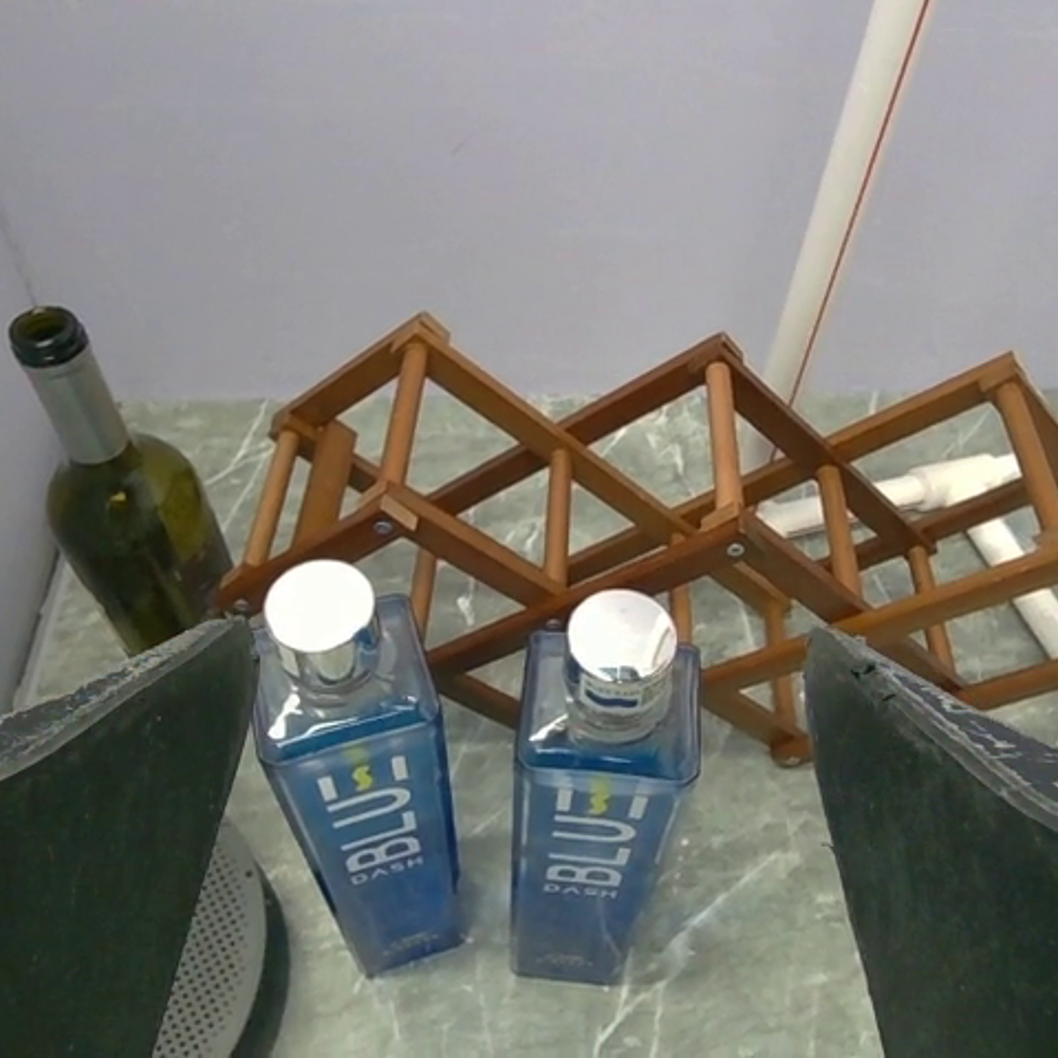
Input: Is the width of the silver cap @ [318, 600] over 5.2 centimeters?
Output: No.
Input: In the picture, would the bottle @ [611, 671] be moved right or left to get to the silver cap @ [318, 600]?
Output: Left.
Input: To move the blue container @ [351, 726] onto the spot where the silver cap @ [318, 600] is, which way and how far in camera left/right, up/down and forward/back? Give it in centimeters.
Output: Left by 0.7 centimeters, up by 4.1 centimeters and back by 1.2 centimeters.
